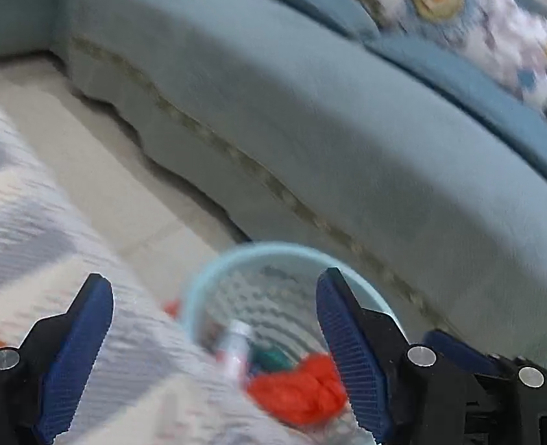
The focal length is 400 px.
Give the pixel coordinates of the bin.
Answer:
(209, 295)

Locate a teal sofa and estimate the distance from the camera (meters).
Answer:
(345, 139), 0.682 meters

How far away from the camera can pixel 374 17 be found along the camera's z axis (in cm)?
109.1

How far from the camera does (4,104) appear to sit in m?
0.926

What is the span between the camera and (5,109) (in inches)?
36.05

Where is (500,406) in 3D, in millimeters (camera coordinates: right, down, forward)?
(53, 43, 73)

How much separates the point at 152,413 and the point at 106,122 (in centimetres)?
99.8

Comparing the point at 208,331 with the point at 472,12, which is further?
the point at 472,12

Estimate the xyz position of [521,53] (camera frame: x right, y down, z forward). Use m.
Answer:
(0.720, -0.439, 0.896)

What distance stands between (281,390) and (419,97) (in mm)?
668

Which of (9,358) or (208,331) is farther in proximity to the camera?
(208,331)

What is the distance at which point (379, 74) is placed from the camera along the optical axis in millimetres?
830

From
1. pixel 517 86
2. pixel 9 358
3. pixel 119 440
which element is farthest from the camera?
pixel 517 86

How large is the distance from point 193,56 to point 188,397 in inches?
28.38

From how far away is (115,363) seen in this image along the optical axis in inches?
9.31

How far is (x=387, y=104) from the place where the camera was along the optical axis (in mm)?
739

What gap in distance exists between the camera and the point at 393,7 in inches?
41.72

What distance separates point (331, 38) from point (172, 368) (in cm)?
86.9

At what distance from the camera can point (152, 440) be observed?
211 mm
